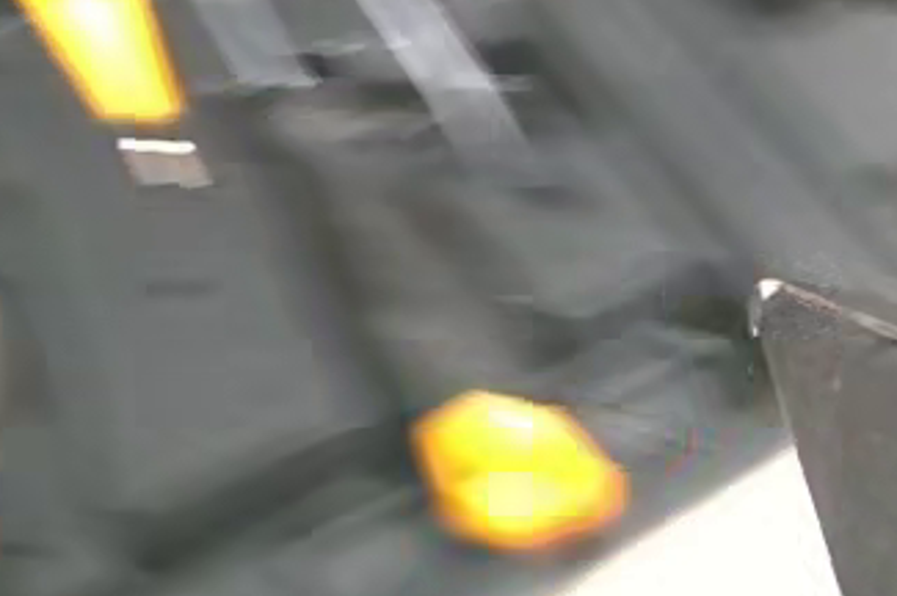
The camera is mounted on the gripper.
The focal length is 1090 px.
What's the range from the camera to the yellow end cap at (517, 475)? I'd estimate 15.6 centimeters.
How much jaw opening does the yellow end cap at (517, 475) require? roughly 2.5 centimeters
